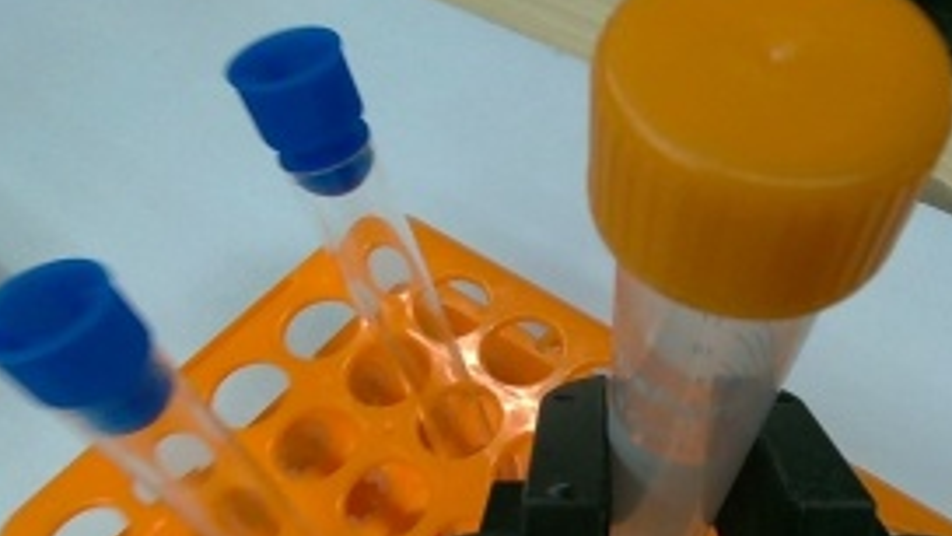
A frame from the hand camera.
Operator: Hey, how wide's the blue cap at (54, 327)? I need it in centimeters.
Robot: Approximately 1.5 cm
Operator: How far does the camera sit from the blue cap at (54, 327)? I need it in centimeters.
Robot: Approximately 8.7 cm
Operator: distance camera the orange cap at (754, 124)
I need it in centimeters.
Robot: Approximately 4.0 cm
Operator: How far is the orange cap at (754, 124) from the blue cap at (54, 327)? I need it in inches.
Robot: Approximately 3.3 in
